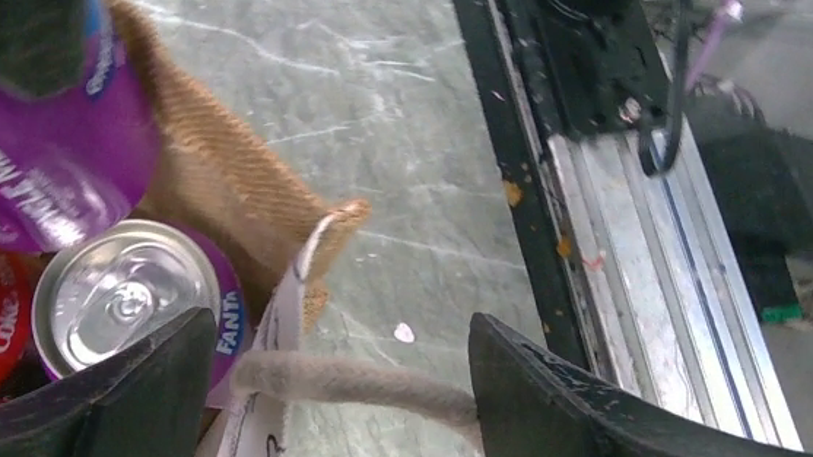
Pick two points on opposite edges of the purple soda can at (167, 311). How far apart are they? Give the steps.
Actual size ≈ 6.2 cm
Edges: (37, 288), (246, 325)
Size in the image = √((246 − 37)² + (325 − 288)²) = 212 px
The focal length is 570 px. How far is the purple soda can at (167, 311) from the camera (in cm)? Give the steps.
Distance = focal length × actual size / size in the image = 570 × 6.2 / 212 = 16.7 cm
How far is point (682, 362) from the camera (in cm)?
29.9
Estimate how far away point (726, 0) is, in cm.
35.8
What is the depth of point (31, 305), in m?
0.177
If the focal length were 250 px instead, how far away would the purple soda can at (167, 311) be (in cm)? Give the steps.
Distance = focal length × actual size / size in the image = 250 × 6.2 / 212 = 7.3 cm
